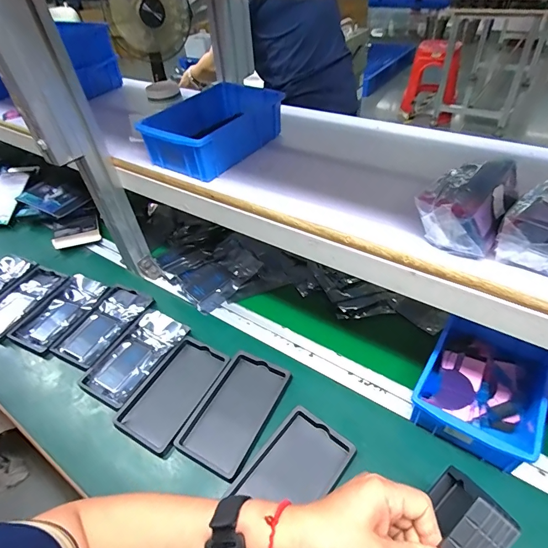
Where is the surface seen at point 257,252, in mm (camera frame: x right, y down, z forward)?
(-31, -40, 706)

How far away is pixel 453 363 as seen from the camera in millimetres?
491

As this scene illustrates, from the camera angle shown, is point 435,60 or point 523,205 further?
point 435,60

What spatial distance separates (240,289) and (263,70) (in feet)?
2.74

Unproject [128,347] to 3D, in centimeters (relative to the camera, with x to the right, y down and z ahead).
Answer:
(-23.3, 11.7, 60.0)

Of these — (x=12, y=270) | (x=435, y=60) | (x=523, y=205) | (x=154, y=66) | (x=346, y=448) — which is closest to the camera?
(x=523, y=205)

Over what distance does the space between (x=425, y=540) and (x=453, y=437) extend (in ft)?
0.61

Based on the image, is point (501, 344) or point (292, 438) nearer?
point (292, 438)

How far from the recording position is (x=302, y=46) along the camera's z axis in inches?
41.68

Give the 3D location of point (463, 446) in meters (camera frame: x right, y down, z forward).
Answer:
(0.223, 0.203, 0.441)

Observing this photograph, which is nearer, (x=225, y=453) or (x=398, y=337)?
(x=225, y=453)

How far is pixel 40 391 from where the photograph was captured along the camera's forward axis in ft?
1.83

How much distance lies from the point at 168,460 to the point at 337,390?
0.24 metres

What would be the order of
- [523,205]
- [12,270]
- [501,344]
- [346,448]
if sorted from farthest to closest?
[12,270] → [501,344] → [346,448] → [523,205]

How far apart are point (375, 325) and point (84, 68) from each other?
29.55 inches

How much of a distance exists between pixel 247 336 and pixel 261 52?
0.90 metres

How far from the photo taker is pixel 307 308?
63.8cm

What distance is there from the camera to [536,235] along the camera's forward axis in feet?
1.07

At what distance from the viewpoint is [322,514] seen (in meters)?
0.28

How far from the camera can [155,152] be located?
54.1cm

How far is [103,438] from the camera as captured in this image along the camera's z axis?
502mm

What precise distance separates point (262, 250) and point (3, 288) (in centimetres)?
49.2

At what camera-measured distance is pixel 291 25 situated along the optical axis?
1024 millimetres
